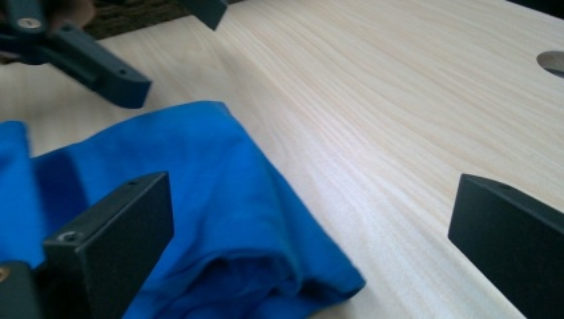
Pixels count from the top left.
The range from the camera to the spot at (370, 245) is 151 mm.
When the spot at (327, 156) and the spot at (198, 170) are compared by distance to the camera, the closer is the spot at (198, 170).
The z-distance from the camera to the spot at (112, 28) is 302 mm.
Weighing the spot at (470, 281) against the spot at (119, 40) for camera distance, the nearer is the spot at (470, 281).
The distance between the camera and the spot at (394, 275) comes out to 141 mm.
From the spot at (198, 170) to the spot at (394, 275) it is 106 mm.
Taking depth into account, the spot at (119, 40) and the spot at (112, 28) are 14 mm apart.
